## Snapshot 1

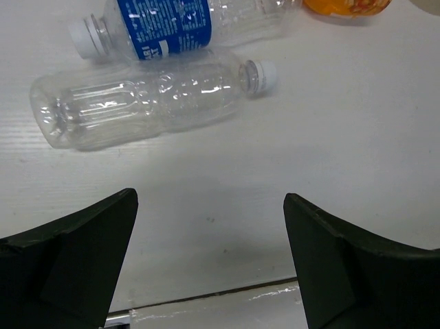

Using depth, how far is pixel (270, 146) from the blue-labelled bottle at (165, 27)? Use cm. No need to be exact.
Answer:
16 centimeters
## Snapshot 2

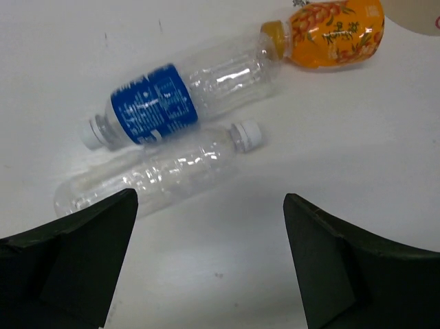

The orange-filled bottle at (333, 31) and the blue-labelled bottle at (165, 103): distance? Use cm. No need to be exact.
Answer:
18 centimeters
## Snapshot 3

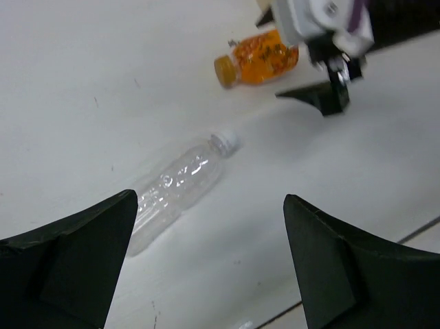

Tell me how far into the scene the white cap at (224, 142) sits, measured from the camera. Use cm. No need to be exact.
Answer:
35 centimeters
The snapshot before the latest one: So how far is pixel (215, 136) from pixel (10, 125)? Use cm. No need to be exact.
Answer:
23 centimeters
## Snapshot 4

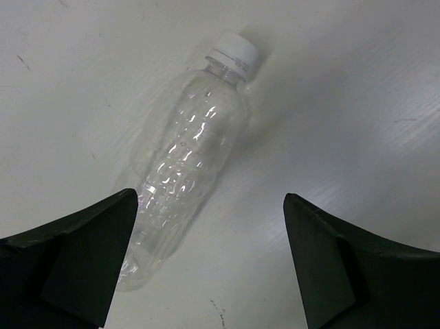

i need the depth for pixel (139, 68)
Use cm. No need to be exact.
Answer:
23 centimeters
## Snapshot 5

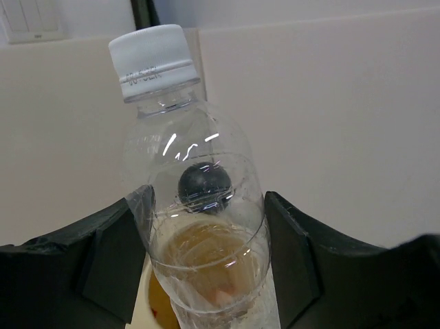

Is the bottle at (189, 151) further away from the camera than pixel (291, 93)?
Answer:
no
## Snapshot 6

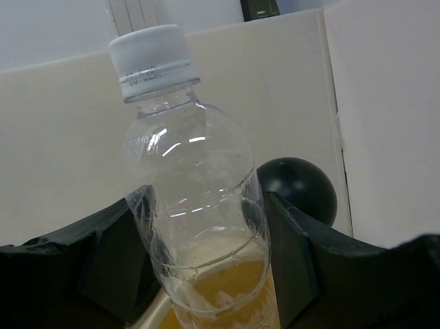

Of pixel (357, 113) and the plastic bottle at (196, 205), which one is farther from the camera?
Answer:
pixel (357, 113)
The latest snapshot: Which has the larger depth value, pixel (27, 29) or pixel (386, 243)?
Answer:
pixel (386, 243)
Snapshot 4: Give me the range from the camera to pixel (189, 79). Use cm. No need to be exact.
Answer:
22 centimeters
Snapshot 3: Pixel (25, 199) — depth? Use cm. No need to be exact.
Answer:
34 centimeters
